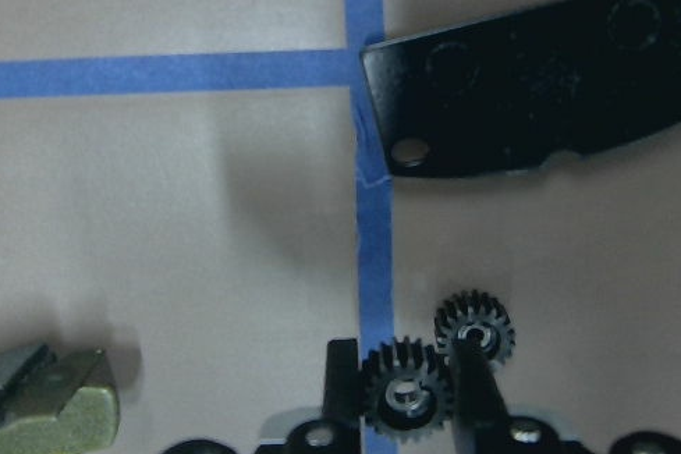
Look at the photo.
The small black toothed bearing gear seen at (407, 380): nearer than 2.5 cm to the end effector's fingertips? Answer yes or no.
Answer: Yes
